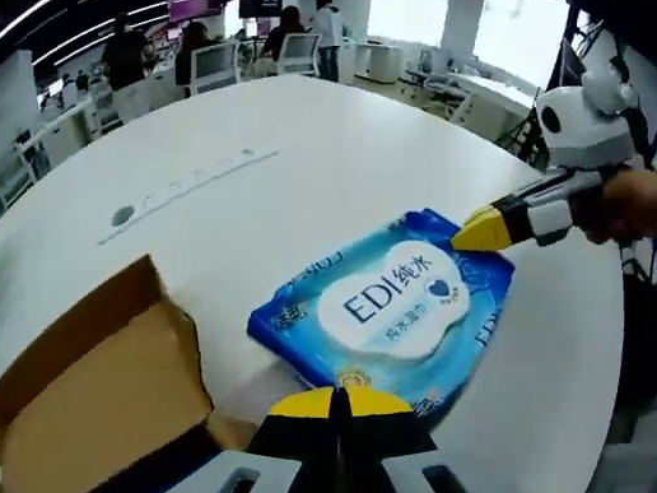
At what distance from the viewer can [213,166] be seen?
36.5 centimetres

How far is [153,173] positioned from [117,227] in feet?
0.41

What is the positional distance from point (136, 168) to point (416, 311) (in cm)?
49.2

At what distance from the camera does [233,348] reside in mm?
184

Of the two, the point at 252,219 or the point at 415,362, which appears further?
the point at 252,219

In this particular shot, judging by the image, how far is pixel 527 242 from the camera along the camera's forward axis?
0.911 ft

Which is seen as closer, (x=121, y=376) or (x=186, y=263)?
(x=121, y=376)

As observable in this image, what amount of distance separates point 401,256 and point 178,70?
2.58 metres

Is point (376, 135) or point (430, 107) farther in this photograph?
point (430, 107)

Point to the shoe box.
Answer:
(91, 410)

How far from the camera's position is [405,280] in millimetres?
165

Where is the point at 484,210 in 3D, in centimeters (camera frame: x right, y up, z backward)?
(12.1, 3.0, -18.5)

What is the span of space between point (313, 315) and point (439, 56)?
13.903ft

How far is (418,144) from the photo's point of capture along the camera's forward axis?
0.44m

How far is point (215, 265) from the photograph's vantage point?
238mm

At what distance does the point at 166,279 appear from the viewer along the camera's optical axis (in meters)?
0.22

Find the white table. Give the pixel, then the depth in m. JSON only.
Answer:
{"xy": [307, 194], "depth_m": 0.315}

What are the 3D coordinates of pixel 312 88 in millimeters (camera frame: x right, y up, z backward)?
(-51, 462, -691)

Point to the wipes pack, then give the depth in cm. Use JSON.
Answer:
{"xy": [386, 308], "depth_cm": 15.0}

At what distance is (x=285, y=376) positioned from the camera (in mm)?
172
